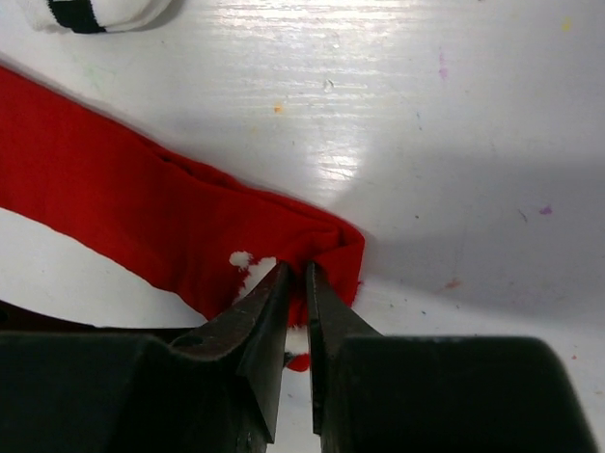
Could you figure out which of the spot at (556, 18) and the spot at (388, 118) is farther away?

Given the spot at (556, 18) and the spot at (388, 118), the farther one from the lens is the spot at (388, 118).

How far is the spot at (364, 110) from me, looking through this camera? Answer in meters.

From where the picture was taken, the spot at (364, 110) is about 0.129m away.

If you measured from the camera, how much farther would the spot at (153, 215) be than the spot at (494, 17)? Answer in meters.

The depth of the spot at (153, 215) exceeds that of the spot at (494, 17) by 0.074m.

